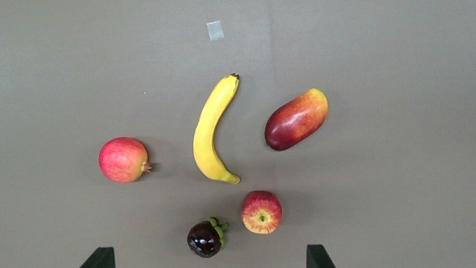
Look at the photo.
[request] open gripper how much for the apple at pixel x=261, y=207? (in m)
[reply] 0.066 metres
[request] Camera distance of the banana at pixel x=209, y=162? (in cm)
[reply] 55.2 centimetres
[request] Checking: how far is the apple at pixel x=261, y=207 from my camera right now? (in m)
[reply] 0.537 metres
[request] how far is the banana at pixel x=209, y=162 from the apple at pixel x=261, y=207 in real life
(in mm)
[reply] 114 millimetres
